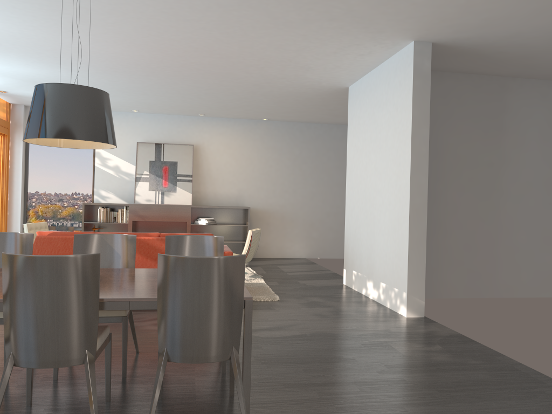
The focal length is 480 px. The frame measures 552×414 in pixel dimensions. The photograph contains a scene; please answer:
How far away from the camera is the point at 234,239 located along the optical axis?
10655 mm

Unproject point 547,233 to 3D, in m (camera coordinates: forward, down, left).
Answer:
(6.94, 0.45, -3.95)

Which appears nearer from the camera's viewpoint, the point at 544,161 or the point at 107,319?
the point at 107,319

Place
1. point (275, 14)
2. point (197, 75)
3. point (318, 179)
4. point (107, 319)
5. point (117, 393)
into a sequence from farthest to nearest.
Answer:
point (318, 179)
point (197, 75)
point (275, 14)
point (107, 319)
point (117, 393)

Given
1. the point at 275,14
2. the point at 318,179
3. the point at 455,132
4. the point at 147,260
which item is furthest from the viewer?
the point at 318,179

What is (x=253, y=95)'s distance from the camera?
8398 mm

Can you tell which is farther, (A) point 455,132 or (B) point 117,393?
(A) point 455,132

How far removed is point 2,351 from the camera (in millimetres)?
3853

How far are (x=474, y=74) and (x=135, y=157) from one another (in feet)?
22.9

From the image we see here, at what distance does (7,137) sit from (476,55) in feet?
28.8

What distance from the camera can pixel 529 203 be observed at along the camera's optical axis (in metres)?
6.88

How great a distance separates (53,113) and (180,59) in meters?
3.80

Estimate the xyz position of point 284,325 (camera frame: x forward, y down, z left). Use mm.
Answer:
(4926, 1262, -92)

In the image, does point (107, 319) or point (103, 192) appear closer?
point (107, 319)

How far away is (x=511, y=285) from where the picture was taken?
6.83 meters

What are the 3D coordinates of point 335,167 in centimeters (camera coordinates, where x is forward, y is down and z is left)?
(1123, -82, -139)

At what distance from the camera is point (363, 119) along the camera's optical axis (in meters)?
6.97

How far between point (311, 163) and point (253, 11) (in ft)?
21.5

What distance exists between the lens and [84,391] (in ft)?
10.1

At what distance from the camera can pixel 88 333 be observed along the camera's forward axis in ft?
8.17

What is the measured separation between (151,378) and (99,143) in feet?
5.56

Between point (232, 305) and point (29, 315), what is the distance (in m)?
1.00

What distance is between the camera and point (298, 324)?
4.96 metres
